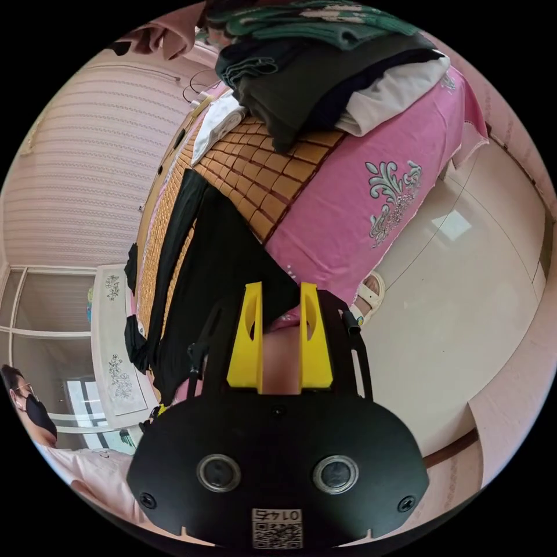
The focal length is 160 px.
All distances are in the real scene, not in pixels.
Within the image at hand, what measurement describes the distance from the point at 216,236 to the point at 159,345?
22.13 inches

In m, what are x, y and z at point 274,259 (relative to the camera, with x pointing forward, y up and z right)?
(0.186, 0.029, -0.006)

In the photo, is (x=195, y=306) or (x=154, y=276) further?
(x=154, y=276)

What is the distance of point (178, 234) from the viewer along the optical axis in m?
0.37

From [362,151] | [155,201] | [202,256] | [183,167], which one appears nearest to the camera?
[362,151]

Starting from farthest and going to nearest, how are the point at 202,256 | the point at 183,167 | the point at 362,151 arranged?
the point at 183,167 → the point at 202,256 → the point at 362,151

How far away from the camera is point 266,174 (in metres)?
0.18

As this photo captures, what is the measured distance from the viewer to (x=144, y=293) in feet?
2.78

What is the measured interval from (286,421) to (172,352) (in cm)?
53.0

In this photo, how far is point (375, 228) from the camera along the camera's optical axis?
0.17 m

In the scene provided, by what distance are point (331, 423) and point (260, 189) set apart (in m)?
0.23

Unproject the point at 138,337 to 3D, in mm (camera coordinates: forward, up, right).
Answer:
(787, -346, -924)

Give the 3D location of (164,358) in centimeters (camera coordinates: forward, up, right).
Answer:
(48.4, -28.1, -43.6)

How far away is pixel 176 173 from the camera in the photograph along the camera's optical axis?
0.54 m

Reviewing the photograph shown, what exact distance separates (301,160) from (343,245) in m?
0.11

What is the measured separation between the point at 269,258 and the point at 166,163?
139.2 cm

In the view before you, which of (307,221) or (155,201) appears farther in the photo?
(155,201)

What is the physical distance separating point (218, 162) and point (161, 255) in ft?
1.36

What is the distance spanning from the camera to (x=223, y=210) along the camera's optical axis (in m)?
0.24

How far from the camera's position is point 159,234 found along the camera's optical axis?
0.59 metres

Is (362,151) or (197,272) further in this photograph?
(197,272)

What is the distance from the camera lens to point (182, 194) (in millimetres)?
404

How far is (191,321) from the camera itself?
30.7 centimetres
